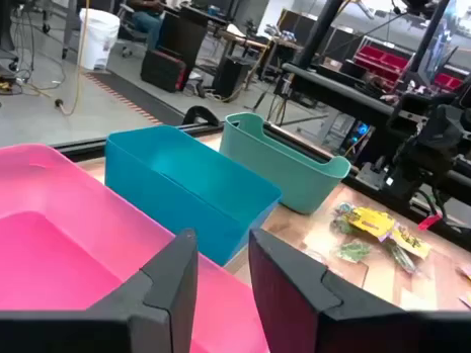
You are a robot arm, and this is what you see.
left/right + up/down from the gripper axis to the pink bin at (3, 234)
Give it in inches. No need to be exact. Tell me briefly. Shift 7 inches to the left and 3 inches down.
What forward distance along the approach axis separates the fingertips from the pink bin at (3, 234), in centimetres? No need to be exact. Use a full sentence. In the pointing direction, the distance still to close between the jaws and the pink bin at (3, 234) is 15 centimetres.
